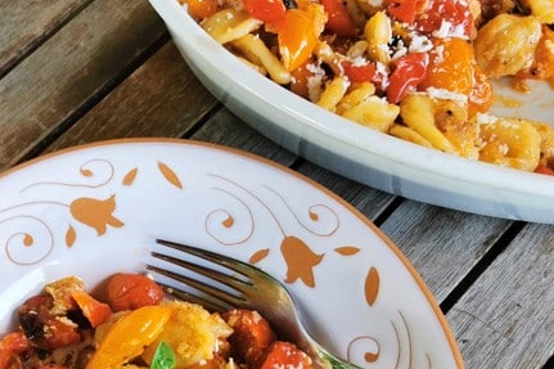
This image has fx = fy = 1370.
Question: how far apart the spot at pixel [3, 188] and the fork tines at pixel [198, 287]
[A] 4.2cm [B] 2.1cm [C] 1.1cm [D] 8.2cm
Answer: D

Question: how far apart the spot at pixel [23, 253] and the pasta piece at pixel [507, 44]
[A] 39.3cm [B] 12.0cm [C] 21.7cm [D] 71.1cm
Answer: C

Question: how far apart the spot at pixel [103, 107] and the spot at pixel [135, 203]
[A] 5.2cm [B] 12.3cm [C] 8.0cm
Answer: C

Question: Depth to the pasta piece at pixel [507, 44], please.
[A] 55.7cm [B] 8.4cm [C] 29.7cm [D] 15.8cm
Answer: A

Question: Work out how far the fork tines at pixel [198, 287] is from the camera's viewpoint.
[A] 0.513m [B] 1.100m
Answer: A

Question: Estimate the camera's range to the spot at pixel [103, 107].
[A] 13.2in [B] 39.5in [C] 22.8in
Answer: C

